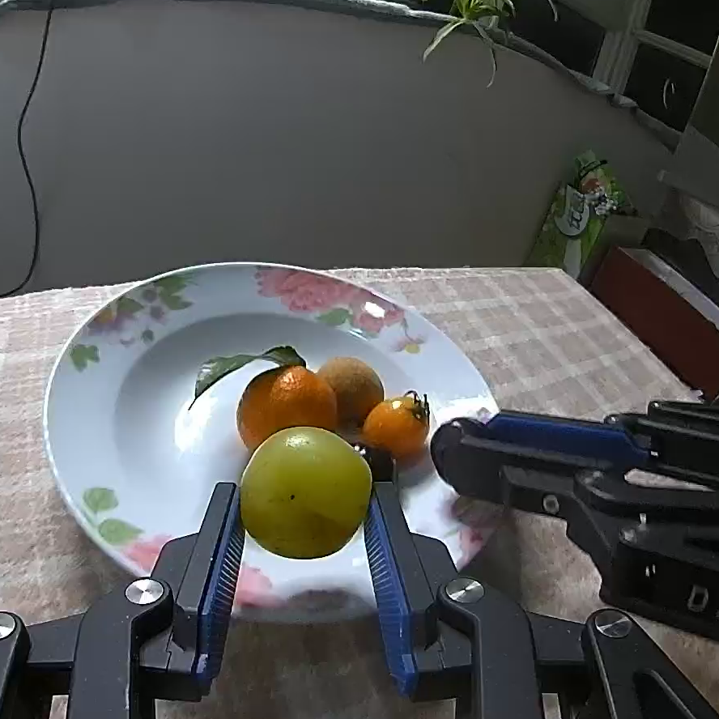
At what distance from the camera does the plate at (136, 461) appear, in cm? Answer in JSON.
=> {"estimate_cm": 16.7}
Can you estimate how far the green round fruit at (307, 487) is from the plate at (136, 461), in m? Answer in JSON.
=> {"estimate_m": 0.087}
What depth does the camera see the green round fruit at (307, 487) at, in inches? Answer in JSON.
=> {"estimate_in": 4.2}
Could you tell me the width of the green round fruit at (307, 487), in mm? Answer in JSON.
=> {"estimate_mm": 29}
